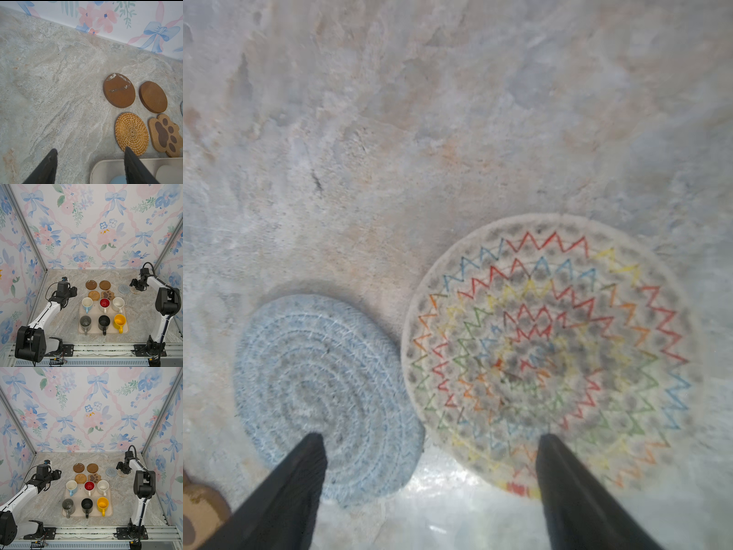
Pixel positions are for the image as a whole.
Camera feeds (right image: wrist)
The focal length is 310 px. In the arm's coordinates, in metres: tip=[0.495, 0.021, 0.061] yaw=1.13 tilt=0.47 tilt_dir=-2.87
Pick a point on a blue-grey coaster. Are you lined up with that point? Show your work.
Blue-grey coaster: pixel (328, 404)
Where the gripper would land: (454, 394)
Gap right in the picture ≈ -0.062 m
Gap up in the picture ≈ -0.015 m
Picture right, in the arm's axes = (cos(yaw), sin(yaw)) = (cos(1.13), sin(1.13)) = (0.427, 0.904)
Picture up, in the arm's axes = (-sin(yaw), cos(yaw)) = (-0.904, 0.427)
Move = gap right · picture right + gap up · picture up = -0.062 · (0.427, 0.904) + (-0.015) · (-0.904, 0.427) = (-0.013, -0.062) m
Goal = tip + move = (0.495, 0.021) + (-0.013, -0.062) = (0.482, -0.041) m
Distance to move = √((-0.013)² + (-0.062)²) = 0.063 m
Lined up (within 0.02 m)? 0.063 ≥ 0.02, so no
